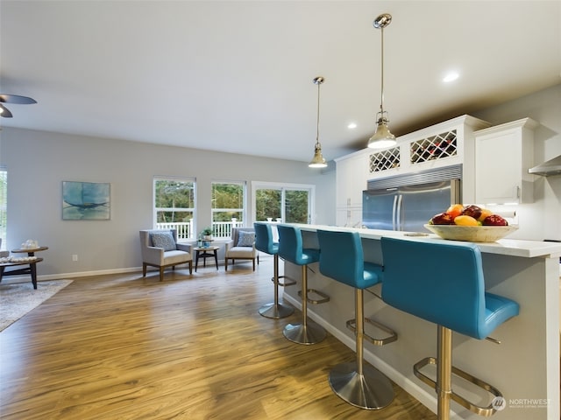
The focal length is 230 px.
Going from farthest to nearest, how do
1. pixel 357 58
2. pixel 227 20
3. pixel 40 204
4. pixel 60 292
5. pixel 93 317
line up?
pixel 40 204
pixel 60 292
pixel 93 317
pixel 357 58
pixel 227 20

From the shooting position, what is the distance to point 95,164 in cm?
450

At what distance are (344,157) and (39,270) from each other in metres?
6.04

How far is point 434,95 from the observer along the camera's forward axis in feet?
9.25

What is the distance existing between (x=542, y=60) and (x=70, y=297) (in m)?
6.11

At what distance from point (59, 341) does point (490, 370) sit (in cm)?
335

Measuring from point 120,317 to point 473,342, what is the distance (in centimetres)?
331

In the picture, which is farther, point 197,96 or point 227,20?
point 197,96

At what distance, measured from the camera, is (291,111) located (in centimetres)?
331

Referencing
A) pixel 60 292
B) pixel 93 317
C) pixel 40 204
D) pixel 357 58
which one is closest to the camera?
pixel 357 58

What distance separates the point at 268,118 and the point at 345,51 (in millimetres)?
1667

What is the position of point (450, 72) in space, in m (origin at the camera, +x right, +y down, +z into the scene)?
(1.70, -1.38, 2.34)

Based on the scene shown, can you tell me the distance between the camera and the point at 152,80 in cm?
253

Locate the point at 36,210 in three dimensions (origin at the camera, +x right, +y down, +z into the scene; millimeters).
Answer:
(-4323, 8, 4137)

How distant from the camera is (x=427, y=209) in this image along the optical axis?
318 centimetres

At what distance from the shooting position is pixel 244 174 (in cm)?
579

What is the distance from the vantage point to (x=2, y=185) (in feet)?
13.1

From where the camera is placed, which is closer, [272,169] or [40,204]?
[40,204]

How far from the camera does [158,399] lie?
154 cm

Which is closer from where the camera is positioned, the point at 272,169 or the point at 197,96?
the point at 197,96

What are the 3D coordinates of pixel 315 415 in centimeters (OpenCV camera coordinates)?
(21, 125, 142)

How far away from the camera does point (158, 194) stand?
513 centimetres

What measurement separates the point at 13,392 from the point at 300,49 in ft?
11.0
